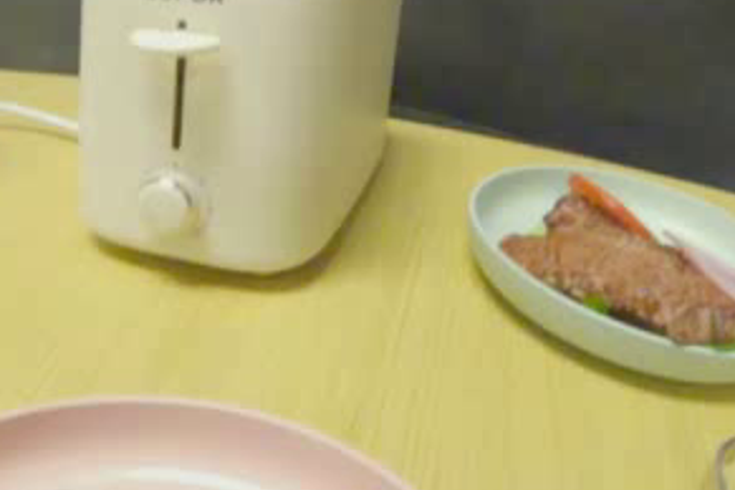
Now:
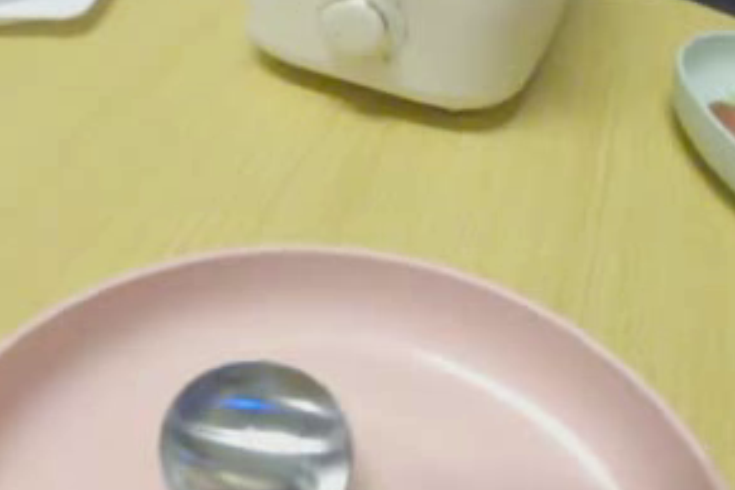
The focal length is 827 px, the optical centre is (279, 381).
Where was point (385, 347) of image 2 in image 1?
[182, 475]
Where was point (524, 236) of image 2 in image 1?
[318, 374]
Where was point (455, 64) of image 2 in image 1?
[256, 231]
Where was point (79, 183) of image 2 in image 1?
out of view
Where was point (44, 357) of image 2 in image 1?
out of view
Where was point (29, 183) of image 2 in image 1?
out of view
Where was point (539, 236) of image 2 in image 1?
[332, 373]
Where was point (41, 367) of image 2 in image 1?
out of view
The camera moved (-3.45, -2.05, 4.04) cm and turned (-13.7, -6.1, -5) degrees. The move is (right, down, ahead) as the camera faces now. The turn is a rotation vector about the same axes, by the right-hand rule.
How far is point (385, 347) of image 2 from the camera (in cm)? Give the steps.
Same point in image 1: (182, 475)
Lens distortion: too large to triangulate
Estimated depth: about 24.3 cm
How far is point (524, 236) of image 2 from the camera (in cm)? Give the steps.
Same point in image 1: (318, 374)
Lens distortion: too large to triangulate
Estimated depth: about 29.4 cm
